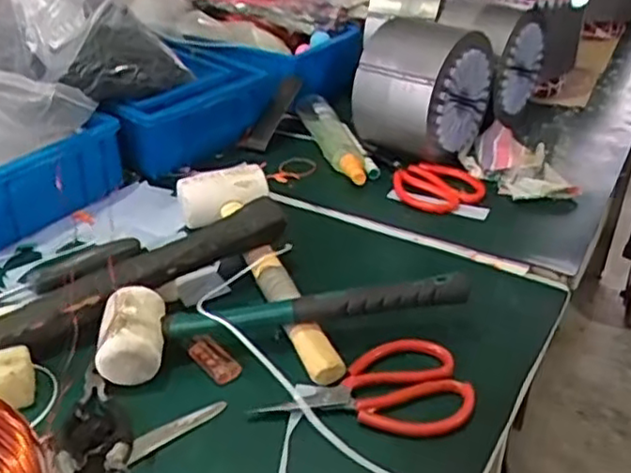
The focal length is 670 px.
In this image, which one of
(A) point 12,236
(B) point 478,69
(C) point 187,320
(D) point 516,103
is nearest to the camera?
(C) point 187,320

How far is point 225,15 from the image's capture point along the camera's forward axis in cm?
98.4

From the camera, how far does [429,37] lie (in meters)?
0.731

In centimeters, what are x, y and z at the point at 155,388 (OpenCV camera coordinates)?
(-11.9, 11.3, 49.9)

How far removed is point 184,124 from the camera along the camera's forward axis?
760 millimetres

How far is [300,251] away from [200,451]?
0.227m

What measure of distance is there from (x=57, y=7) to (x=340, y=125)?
1.109 ft

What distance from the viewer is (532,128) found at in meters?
0.867

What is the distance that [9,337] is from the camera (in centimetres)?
50.8

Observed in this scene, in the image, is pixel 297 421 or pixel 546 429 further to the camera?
pixel 546 429

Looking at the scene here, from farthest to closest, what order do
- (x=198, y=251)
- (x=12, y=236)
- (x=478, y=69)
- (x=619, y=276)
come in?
(x=619, y=276) → (x=478, y=69) → (x=12, y=236) → (x=198, y=251)

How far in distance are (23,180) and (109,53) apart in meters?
0.182

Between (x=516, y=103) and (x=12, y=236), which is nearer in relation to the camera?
(x=12, y=236)

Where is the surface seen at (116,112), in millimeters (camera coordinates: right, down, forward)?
(-214, -134, 724)

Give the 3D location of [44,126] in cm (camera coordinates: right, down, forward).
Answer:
(-26.4, -10.7, 65.3)

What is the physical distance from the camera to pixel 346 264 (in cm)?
62.3

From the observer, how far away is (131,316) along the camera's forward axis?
1.641 ft

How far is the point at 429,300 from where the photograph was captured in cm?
52.9

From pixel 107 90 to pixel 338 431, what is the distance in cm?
45.2

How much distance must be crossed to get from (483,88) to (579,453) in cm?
82.3

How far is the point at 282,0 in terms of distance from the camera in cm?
98.2

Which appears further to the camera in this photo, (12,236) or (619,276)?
(619,276)

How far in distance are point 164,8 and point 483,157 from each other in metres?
0.510
